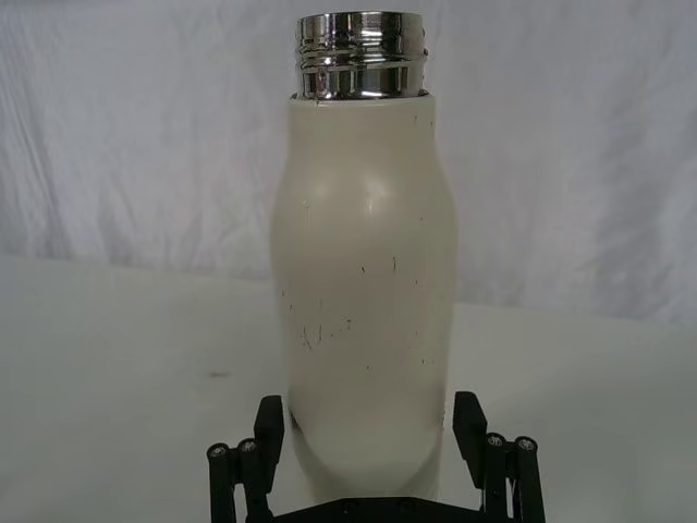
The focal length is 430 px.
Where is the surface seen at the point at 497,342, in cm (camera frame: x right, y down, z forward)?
(12.5, 6.4, 36.9)

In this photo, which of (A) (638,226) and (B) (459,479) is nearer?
(B) (459,479)

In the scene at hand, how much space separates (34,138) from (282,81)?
0.382m

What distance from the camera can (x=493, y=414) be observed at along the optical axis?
29.2 centimetres

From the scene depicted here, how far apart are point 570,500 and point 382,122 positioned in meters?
0.227

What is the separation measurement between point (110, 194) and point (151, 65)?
187 mm

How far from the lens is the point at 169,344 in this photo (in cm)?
38.3

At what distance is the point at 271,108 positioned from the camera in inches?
18.58

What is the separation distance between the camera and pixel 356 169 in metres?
0.130

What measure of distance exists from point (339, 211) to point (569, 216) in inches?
15.03

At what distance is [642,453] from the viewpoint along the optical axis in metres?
0.257

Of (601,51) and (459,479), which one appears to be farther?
(601,51)

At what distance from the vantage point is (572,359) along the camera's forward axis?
34.4 centimetres

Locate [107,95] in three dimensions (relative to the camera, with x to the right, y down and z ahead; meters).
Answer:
(-0.304, -0.215, 0.528)

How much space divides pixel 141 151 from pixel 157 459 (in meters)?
0.413

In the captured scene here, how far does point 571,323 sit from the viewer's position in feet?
1.279

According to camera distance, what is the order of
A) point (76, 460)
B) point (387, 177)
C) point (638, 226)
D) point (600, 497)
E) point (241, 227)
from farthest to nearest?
point (241, 227), point (638, 226), point (76, 460), point (600, 497), point (387, 177)

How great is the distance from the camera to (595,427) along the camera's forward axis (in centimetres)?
27.7

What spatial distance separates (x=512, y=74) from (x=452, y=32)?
0.068 metres

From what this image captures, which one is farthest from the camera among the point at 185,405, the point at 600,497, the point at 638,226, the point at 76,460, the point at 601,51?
the point at 638,226

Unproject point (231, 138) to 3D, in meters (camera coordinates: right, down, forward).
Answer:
(-0.141, -0.151, 0.500)

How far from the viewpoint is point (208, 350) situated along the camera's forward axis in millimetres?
374

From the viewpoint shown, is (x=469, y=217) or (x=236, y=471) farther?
(x=469, y=217)
